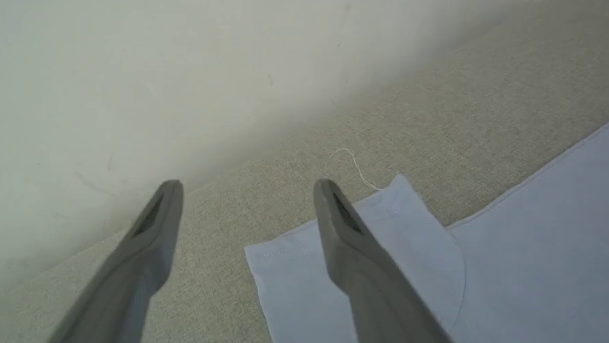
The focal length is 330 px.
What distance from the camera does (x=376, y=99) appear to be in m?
0.386

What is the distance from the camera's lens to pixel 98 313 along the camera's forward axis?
0.191 ft

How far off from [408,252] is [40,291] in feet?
1.064

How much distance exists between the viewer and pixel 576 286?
0.223 meters

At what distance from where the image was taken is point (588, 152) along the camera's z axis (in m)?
0.286

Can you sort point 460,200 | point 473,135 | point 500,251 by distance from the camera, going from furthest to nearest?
point 473,135, point 460,200, point 500,251

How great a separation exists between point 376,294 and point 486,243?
0.208 meters

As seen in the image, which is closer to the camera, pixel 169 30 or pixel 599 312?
pixel 599 312

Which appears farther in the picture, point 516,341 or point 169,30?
point 169,30

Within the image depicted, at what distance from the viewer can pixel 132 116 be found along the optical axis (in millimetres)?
370

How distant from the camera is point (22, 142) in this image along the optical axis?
0.320 meters

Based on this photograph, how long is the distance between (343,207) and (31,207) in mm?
452

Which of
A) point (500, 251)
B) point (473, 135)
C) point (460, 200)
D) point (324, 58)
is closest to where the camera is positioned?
point (500, 251)

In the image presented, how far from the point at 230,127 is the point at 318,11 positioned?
0.617ft

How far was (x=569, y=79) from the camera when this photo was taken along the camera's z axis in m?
0.349

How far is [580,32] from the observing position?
405mm

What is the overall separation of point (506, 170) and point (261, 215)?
20.4 centimetres

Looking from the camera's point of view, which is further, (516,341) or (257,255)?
(257,255)

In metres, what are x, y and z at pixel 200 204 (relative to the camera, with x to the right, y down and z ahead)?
(-0.103, 0.033, 0.319)

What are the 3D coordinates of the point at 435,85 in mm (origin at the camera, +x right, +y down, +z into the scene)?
(142, -95, 379)

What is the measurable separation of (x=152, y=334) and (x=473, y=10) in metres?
0.641

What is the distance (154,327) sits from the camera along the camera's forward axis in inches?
9.35

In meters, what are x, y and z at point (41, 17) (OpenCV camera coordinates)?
(-0.235, -0.139, 0.263)
